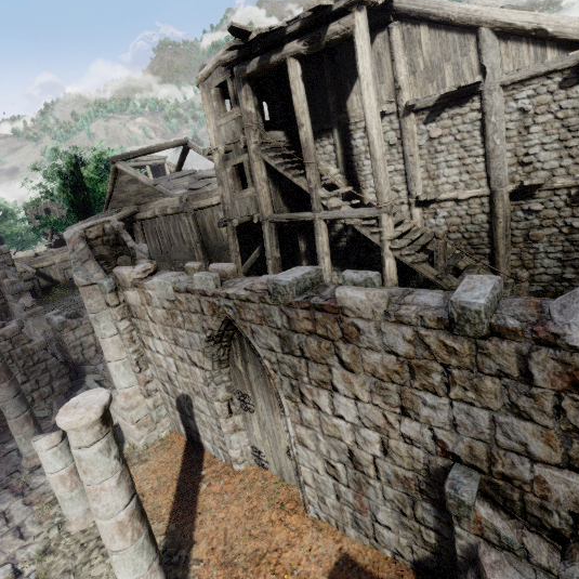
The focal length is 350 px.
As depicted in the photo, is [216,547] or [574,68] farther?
[574,68]

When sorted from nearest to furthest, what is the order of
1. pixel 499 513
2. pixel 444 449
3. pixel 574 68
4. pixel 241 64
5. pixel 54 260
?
pixel 499 513 → pixel 444 449 → pixel 574 68 → pixel 241 64 → pixel 54 260

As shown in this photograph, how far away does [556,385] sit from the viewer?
3.09 m

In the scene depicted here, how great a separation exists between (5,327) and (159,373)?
6670 millimetres

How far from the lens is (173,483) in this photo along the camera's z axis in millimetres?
7941

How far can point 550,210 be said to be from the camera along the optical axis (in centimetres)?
925

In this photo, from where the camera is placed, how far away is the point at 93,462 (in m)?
4.32

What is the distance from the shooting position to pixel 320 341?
4.81 metres

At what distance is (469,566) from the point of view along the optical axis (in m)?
4.08

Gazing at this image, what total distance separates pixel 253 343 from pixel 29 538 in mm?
6731

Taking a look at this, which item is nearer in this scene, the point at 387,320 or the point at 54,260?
the point at 387,320

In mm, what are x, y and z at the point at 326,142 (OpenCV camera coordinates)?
(1383, -5537, 12626)

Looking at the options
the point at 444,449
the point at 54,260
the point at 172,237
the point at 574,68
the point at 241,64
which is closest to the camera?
the point at 444,449

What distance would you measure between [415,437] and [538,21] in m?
10.2

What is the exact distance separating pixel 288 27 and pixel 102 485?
37.1 ft

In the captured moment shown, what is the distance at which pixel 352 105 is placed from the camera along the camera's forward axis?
11.5m

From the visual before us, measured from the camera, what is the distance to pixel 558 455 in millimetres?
3293

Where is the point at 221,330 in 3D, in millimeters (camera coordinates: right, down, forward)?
(-1245, 735, 6421)

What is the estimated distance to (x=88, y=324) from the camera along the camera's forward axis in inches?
513

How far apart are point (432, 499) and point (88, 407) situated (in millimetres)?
4367

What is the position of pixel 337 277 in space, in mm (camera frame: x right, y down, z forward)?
(1998, -531, 14454)

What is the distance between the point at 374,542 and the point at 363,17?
1128 cm

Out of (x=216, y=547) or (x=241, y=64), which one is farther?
(x=241, y=64)
